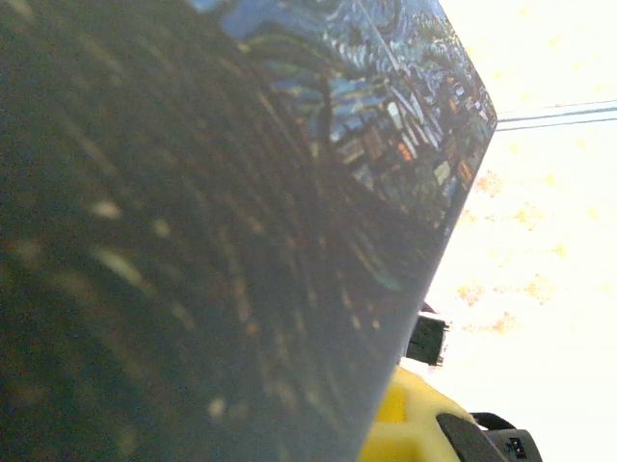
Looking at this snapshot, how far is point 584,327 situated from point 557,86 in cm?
43.9

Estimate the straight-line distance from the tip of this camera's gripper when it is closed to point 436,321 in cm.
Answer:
12.5

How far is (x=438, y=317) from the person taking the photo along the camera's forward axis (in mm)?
205

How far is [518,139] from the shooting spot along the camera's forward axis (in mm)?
771

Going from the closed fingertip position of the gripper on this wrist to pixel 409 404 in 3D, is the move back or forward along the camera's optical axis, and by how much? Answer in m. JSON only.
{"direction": "back", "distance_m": 0.022}

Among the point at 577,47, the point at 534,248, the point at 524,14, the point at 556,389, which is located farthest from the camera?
the point at 534,248

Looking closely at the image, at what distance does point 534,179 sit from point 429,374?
1.431 ft

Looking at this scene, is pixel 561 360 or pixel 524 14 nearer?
pixel 524 14

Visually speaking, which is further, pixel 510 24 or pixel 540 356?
pixel 540 356

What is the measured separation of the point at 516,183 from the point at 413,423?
0.806m

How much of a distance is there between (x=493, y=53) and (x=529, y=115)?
0.703 feet

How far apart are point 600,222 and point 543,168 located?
5.56 inches

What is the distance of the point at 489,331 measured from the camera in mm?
702

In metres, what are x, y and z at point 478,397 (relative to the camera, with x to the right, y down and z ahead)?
(0.317, 0.299, 0.681)

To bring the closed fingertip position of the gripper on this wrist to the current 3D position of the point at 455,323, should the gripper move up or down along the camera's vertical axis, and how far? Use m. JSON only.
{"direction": "down", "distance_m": 0.141}

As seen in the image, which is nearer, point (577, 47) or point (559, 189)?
point (577, 47)

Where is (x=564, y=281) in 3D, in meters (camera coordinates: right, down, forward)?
(0.482, 0.092, 0.694)

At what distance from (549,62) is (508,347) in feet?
1.643

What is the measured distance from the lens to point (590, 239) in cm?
70.1

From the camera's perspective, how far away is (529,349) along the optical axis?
0.680 meters

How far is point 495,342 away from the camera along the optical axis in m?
0.696

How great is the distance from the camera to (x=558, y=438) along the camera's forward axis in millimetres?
640

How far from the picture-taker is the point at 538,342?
2.233ft

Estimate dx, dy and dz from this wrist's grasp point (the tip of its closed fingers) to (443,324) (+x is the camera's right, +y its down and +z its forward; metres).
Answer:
(0.073, 0.015, 0.107)

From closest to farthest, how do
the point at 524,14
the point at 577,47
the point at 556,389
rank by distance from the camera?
the point at 524,14 → the point at 577,47 → the point at 556,389

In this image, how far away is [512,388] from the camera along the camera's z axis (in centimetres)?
67.2

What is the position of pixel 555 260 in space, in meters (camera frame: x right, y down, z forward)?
(0.473, 0.053, 0.706)
